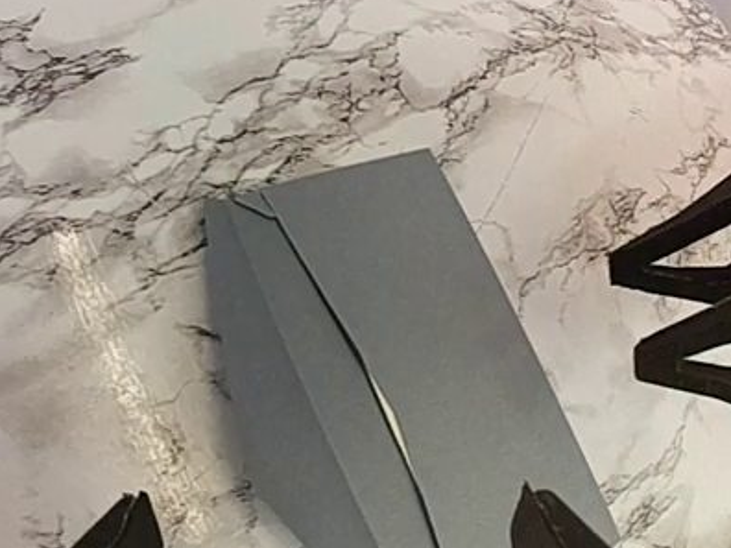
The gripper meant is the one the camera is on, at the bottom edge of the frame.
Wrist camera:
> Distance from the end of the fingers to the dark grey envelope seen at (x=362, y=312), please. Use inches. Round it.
Roughly 7in.
